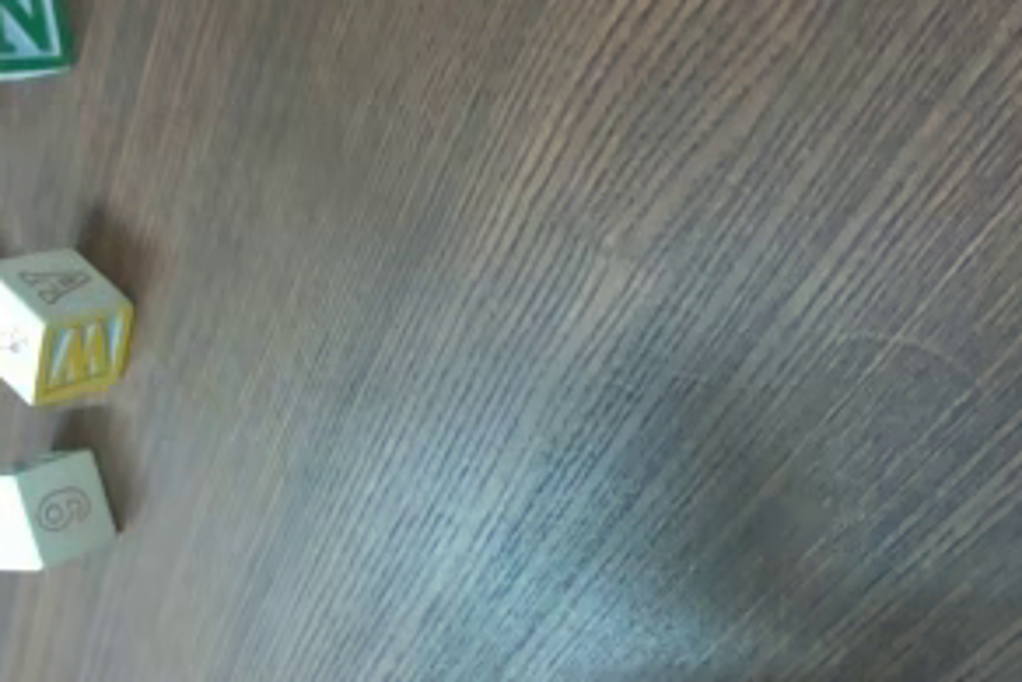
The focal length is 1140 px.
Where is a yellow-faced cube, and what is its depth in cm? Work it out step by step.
Pixel: (50, 330)
Edges: (40, 253), (65, 401)
Apparent size = √((65 - 40)² + (401 - 253)²) = 150 px
Physical size ≈ 4.2 cm
Distance from the camera = focal length · physical size / apparent size = 1140 · 4.2 / 150 = 31.9 cm
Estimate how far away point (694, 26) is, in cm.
20.3
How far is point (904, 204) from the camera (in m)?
0.189
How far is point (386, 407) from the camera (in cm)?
27.5
